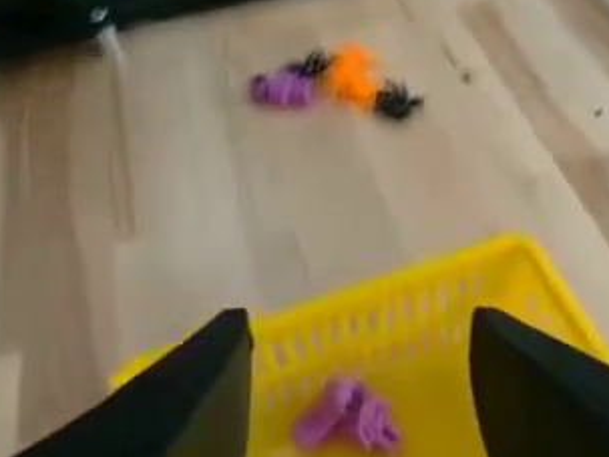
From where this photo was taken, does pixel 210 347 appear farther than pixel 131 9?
No

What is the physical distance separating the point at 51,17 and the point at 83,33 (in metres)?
0.02

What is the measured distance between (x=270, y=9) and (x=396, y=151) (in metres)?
0.15

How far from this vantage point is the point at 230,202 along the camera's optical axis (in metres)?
0.33

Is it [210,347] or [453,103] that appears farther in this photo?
[453,103]

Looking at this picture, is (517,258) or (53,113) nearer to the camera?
(517,258)

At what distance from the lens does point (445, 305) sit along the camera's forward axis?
9.60 inches

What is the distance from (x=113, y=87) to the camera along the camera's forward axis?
38.9cm

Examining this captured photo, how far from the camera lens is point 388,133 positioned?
0.34 metres

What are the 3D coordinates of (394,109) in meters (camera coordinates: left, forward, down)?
(-0.049, 0.351, -0.064)

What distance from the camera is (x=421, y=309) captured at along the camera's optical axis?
0.790 ft

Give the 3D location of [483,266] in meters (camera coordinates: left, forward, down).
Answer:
(-0.065, 0.234, 0.014)

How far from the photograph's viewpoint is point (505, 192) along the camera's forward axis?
1.032ft

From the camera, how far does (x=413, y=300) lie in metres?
0.24

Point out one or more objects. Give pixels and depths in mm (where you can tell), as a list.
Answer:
- yellow basket (459, 315)
- table (15, 264): 316 mm

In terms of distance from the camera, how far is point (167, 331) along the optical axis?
286 millimetres

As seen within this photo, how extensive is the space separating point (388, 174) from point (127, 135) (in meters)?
0.15

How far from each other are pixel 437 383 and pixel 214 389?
0.20 m
